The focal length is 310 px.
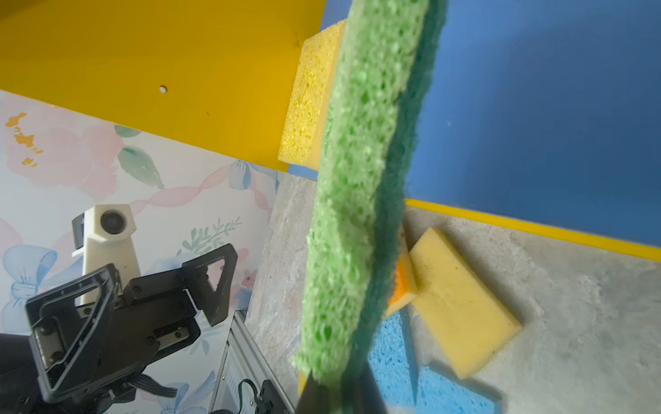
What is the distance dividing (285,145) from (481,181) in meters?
0.20

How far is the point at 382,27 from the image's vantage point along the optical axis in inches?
2.41

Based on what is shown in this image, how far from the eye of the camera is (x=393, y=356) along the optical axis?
336 mm

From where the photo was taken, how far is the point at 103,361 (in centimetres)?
23.5

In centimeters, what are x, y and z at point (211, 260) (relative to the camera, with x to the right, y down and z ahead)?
(-11.2, 4.7, 29.5)

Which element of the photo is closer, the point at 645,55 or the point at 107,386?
the point at 645,55

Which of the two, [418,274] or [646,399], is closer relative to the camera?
[646,399]

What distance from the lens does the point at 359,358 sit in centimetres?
6.8

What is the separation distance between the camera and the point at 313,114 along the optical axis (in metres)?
0.28

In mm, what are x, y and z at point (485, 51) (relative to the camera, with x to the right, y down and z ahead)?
(86, -81, 165)

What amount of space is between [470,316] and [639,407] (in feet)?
0.37

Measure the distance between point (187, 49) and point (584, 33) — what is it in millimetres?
275

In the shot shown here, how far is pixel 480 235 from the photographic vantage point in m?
0.29

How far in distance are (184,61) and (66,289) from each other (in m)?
0.18

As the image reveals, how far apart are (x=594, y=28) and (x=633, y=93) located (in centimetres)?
3.4

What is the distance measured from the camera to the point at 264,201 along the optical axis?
71.6 cm

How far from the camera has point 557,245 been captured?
9.53 inches

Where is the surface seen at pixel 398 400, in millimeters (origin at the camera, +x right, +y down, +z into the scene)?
(71, 189, 322)

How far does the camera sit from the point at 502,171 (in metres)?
0.15

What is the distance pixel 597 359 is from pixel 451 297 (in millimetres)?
108

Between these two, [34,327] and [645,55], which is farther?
[34,327]

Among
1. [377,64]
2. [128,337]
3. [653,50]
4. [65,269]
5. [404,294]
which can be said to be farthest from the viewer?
[65,269]

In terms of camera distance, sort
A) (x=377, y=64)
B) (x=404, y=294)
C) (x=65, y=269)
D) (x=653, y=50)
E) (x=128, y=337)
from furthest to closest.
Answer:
(x=65, y=269) → (x=404, y=294) → (x=128, y=337) → (x=653, y=50) → (x=377, y=64)
